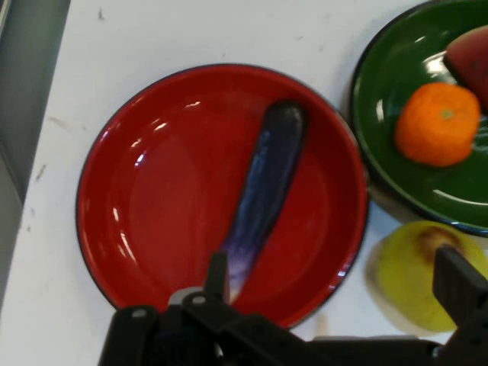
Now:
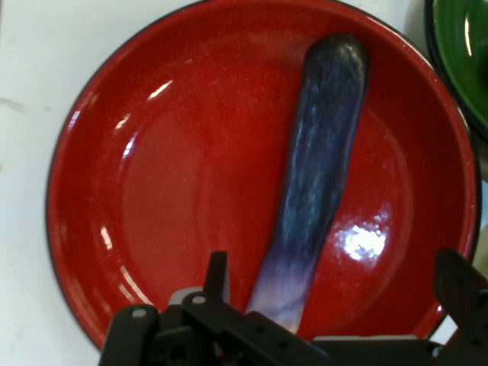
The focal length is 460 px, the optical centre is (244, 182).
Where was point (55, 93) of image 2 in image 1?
[91, 118]
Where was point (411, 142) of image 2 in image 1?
[332, 177]
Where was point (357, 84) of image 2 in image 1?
[296, 134]
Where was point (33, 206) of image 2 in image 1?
[66, 196]
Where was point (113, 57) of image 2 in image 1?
[135, 99]
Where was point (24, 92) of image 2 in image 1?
[68, 115]
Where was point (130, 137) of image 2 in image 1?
[141, 154]
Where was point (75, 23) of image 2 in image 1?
[111, 69]
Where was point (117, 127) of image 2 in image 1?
[132, 146]
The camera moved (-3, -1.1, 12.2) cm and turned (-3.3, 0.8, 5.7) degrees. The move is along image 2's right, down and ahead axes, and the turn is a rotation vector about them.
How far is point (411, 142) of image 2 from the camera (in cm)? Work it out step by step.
Same point in image 1: (332, 177)
Lens distortion: small
Corrected for the turn = (332, 177) rotated by (3.3, -0.8, -5.7) degrees = (323, 142)
Disparity in x = 323 - 411 = -88 px
Pixels from centre = 323 - 244 = 79 px
Depth = (focal length * move right - pixels from centre * move ahead) / disparity = (460 * (-3) - 79 * 12.2) / (-88) = (-1380 - 963.8) / (-88) = -2343.8 / (-88) = 26.6 cm
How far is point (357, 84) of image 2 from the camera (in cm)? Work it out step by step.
Same point in image 1: (296, 134)
Lens distortion: small
Corrected for the turn = (296, 134) rotated by (3.3, -0.8, -5.7) degrees = (284, 102)
Disparity in x = 284 - 357 = -73 px
Pixels from centre = 284 - 244 = 40 px
Depth = (focal length * move right - pixels from centre * move ahead) / disparity = (460 * (-3) - 40 * 12.2) / (-73) = (-1380 - 488) / (-73) = -1868 / (-73) = 25.6 cm
